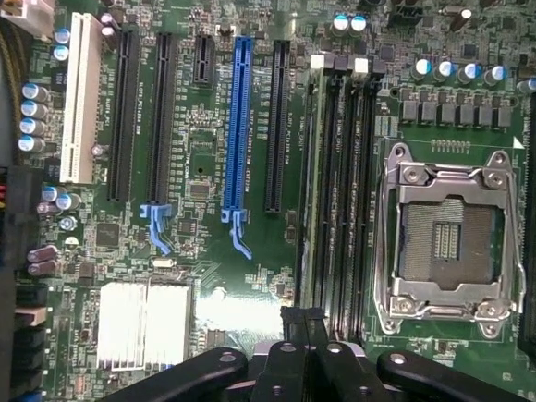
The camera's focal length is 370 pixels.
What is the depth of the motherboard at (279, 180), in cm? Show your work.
Actual size ≈ 26.4 cm
Opposite edges: (44, 180), (529, 180)
Size in pixels = 529 - 44 = 485 px
Distance = focal length × actual size / size in pixels = 370 × 26.4 / 485 = 20.1 cm
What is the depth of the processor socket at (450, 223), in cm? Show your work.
Actual size ≈ 8.3 cm
Opposite edges: (447, 319), (453, 165)
Size in pixels = √((453 - 447)² + (319 - 165)²) = 154 px
Distance = focal length × actual size / size in pixels = 370 × 8.3 / 154 = 19.9 cm
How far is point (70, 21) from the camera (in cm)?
19.4
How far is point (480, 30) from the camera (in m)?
0.201
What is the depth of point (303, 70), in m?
0.198
